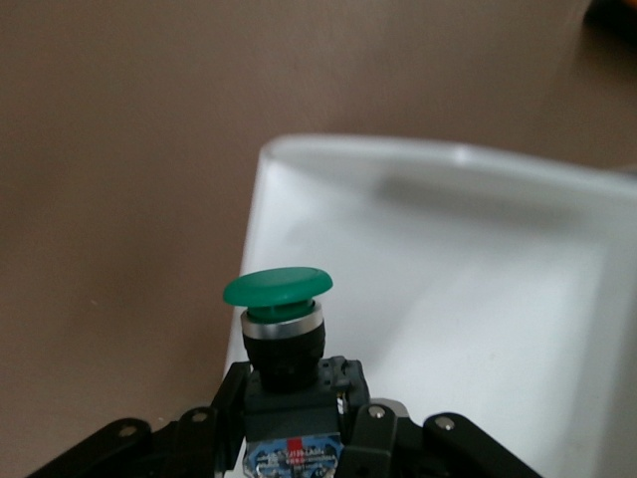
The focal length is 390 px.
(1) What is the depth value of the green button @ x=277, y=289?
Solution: 128 mm
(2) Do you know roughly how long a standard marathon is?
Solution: About 42.2 kilometres.
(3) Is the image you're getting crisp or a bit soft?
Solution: A bit soft and blurry.
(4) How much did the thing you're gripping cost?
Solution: I can't tell that from a photo.
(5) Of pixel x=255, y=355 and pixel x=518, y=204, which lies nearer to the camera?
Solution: pixel x=255, y=355
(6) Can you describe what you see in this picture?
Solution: My gripper's black fingers hold a green push button with a silver collar and black base, in front of a white tray-like container on a brown surface.
